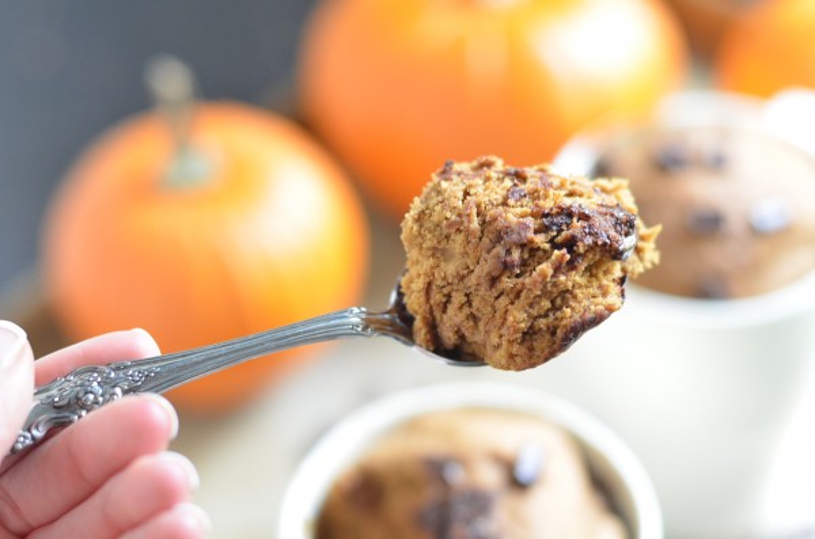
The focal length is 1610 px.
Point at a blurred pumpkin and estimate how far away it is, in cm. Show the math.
Pixel: (204, 238)
Edge pixels: (44, 246), (367, 232)
Size in the image = √((367 − 44)² + (246 − 232)²) = 323 px
Physical size ≈ 10.0 cm
Depth = focal length × physical size ÷ size in the image = 1610 × 10.0 ÷ 323 = 49.8 cm
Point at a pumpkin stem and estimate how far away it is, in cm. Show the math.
Pixel: (177, 118)
Edge pixels: (165, 54), (192, 185)
Size in the image = √((192 − 165)² + (185 − 54)²) = 134 px
Physical size ≈ 4.1 cm
Depth = focal length × physical size ÷ size in the image = 1610 × 4.1 ÷ 134 = 49.3 cm
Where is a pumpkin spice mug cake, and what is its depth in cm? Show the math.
Pixel: (519, 259)
Edge pixels: (402, 281), (658, 230)
Size in the image = √((658 − 402)² + (281 − 230)²) = 261 px
Physical size ≈ 5.3 cm
Depth = focal length × physical size ÷ size in the image = 1610 × 5.3 ÷ 261 = 32.7 cm
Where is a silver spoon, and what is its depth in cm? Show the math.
Pixel: (203, 363)
Edge pixels: (31, 412), (480, 359)
Size in the image = √((480 − 31)² + (412 − 359)²) = 452 px
Physical size ≈ 9.5 cm
Depth = focal length × physical size ÷ size in the image = 1610 × 9.5 ÷ 452 = 33.8 cm
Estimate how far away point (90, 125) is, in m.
0.574
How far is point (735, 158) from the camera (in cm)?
43.3
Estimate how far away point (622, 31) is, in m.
0.518
